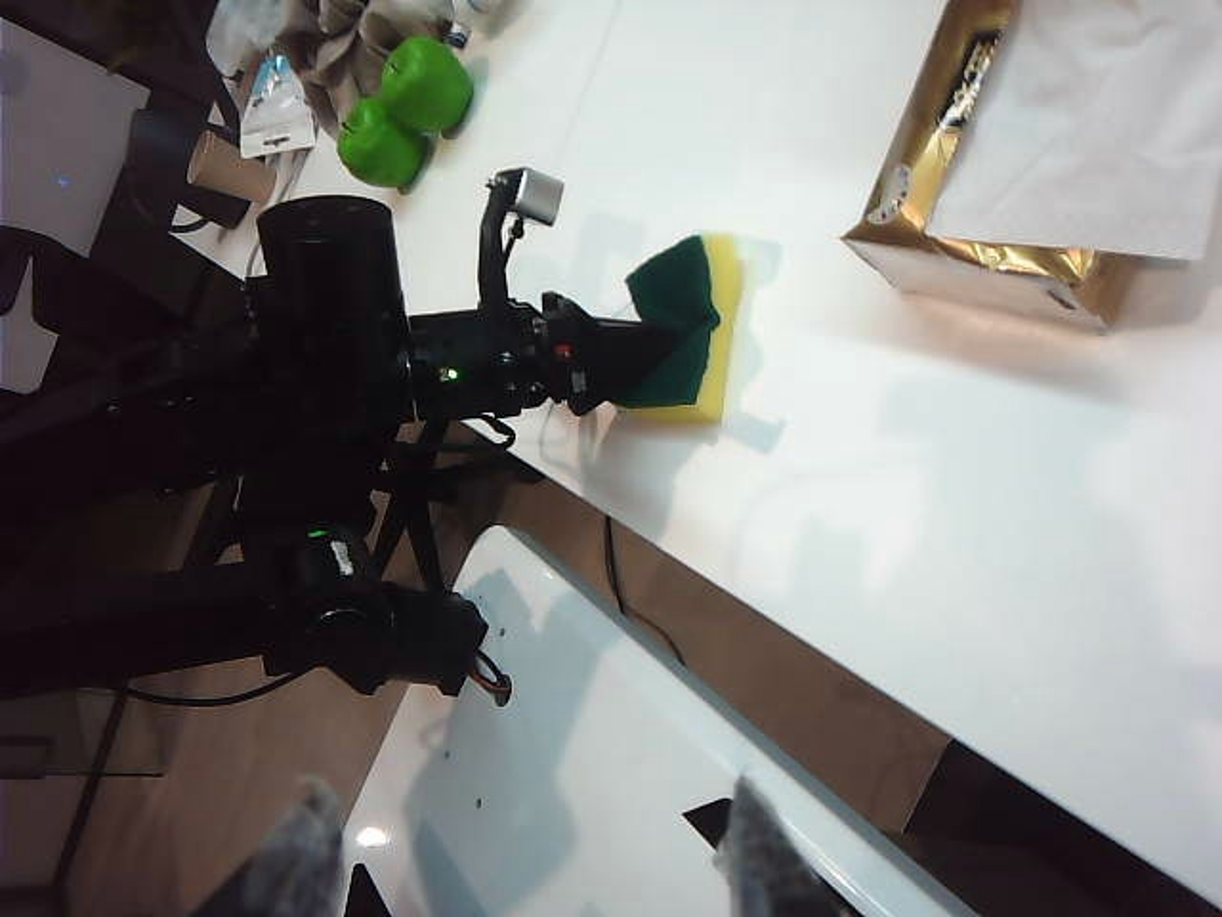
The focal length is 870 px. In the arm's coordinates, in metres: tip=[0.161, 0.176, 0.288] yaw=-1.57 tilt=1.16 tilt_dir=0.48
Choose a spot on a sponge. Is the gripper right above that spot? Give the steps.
Sponge: at (688, 325)
Going straight down, the gripper lands: right of the picture
Offset right in the picture ≈ -0.206 m
Offset up in the picture ≈ 0.256 m
Picture right, in the arm's axes = (cos(yaw), sin(yaw)) = (cos(-1.57), sin(-1.57)) = (0.001, -1.000)
Picture up, in the arm's axes = (-sin(yaw), cos(yaw)) = (1.000, 0.001)
Move = offset right * picture right + offset up * picture up = -0.206 * (0.001, -1.000) + 0.256 * (1.000, 0.001) = (0.256, 0.206) m
Goal = tip + move = (0.161, 0.176) + (0.256, 0.206) = (0.417, 0.382) m
Distance to move = sqrt(0.256^2 + 0.206^2) = 0.329 m
Lined up (within 0.02 m)? 0.329 >= 0.02, so no
